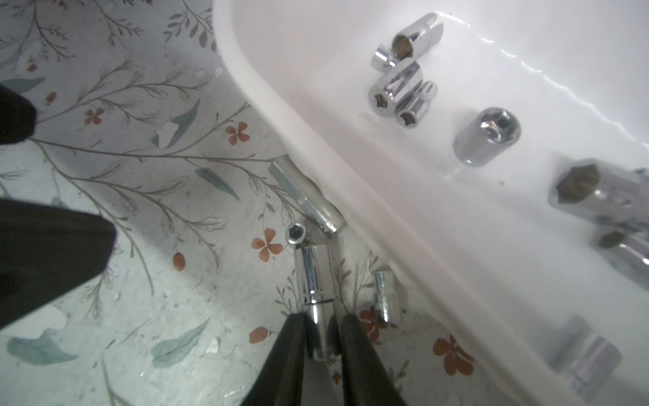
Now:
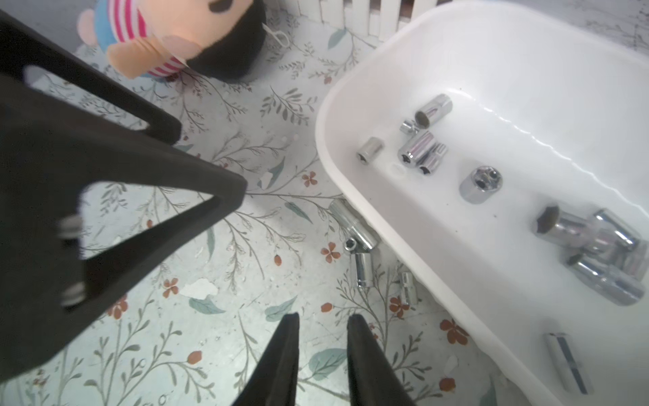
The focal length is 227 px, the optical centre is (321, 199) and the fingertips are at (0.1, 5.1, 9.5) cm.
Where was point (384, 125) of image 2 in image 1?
[347, 61]
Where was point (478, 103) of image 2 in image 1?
[475, 32]
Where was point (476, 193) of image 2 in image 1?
[478, 150]
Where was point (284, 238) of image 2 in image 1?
[192, 225]
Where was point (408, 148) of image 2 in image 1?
[385, 85]
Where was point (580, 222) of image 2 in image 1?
[629, 187]
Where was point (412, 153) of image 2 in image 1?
[391, 91]
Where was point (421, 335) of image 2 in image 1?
[406, 367]
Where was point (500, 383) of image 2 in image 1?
out of view
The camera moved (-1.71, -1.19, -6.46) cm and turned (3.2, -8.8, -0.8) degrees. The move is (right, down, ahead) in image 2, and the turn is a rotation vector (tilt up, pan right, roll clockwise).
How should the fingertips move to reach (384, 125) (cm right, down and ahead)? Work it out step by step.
Match in image 1: (347, 61)
Lens distortion: small
Corrected for the turn = (347, 61) rotated by (-3.2, 8.8, 0.8) degrees = (384, 75)
Parallax in y = 75 − 125 = -50 px
Pixels from centre = 75 − 199 = -124 px
Depth = (focal length × move down − pixels from centre × move ahead) / parallax = (227 × (-1.19) − (-124) × (-6.46)) / (-50) = (-270.13 − 801.04) / (-50) = -1071.17 / (-50) = 21.4 cm
Right of the camera ≈ 6.0 cm
Down from the camera ≈ -6.4 cm
From the fingertips = (right, down, depth) − fingertips = (6.0, -6.4, 21.4) − (0.1, 5.1, 9.5) = (5.9, -11.5, 11.9) cm
Between the fingers? no
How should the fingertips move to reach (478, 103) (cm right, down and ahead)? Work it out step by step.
Match in image 1: (475, 32)
Lens distortion: small
Corrected for the turn = (475, 32) rotated by (-3.2, 8.8, 0.8) degrees = (527, 34)
Parallax in y = 34 − 103 = -69 px
Pixels from centre = 34 − 199 = -165 px
Depth = (focal length × move down − pixels from centre × move ahead) / parallax = (227 × (-1.19) − (-165) × (-6.46)) / (-69) = (-270.13 − 1065.9) / (-69) = -1336.03 / (-69) = 19.4 cm
Right of the camera ≈ 13.5 cm
Down from the camera ≈ -7.6 cm
From the fingertips = (right, down, depth) − fingertips = (13.5, -7.6, 19.4) − (0.1, 5.1, 9.5) = (13.4, -12.7, 9.9) cm
Between the fingers? no
